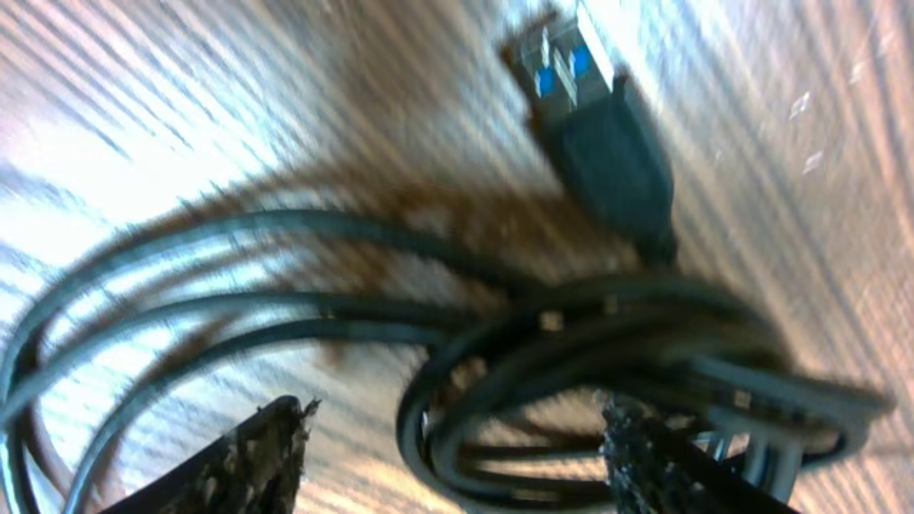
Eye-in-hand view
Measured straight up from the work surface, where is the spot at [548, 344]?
2 cm
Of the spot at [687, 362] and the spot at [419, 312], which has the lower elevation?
the spot at [419, 312]
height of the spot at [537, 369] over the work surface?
2 cm
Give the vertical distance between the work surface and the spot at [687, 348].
2 cm
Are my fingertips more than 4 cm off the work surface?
no
